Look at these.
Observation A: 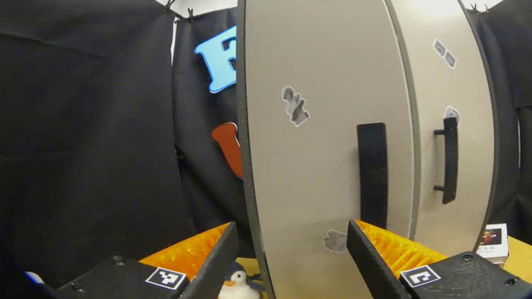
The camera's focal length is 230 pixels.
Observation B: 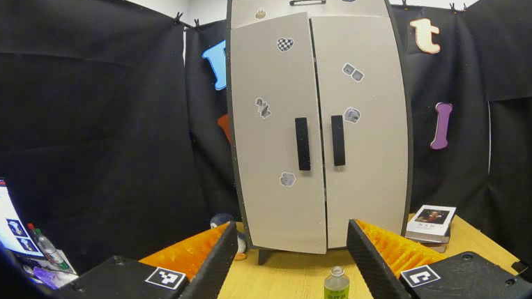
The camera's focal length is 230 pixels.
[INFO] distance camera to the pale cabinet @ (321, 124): 52.0 centimetres
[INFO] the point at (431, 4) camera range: 86.3 centimetres
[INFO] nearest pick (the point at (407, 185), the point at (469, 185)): the point at (407, 185)
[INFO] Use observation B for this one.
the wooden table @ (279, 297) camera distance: 55.7 centimetres
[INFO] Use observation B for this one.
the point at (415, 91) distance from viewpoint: 91.3 centimetres
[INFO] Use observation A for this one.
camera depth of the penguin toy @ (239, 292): 56.4 centimetres
